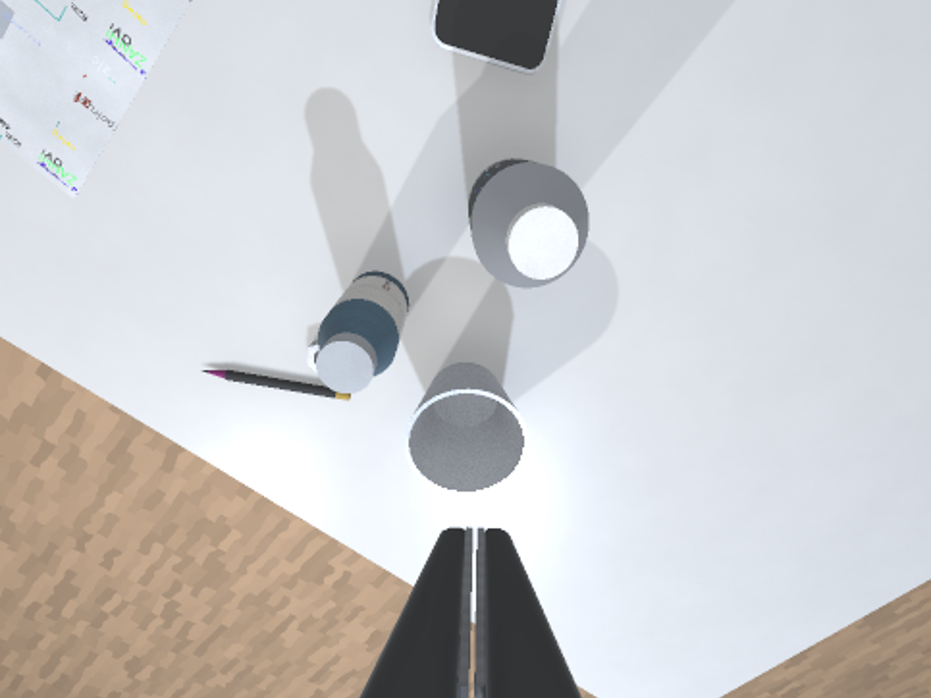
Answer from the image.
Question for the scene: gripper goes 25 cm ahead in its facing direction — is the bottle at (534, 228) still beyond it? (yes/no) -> No
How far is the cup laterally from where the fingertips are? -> Left by 1.1 cm
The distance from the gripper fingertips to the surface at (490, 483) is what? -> Approximately 26.2 cm
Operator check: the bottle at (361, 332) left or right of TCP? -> Left
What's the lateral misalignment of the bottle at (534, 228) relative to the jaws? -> Right by 2.3 cm
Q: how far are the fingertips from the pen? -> Approximately 33.2 cm
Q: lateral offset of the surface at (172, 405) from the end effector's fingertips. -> Left by 25.1 cm
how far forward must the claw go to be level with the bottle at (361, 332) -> Approximately 18.2 cm
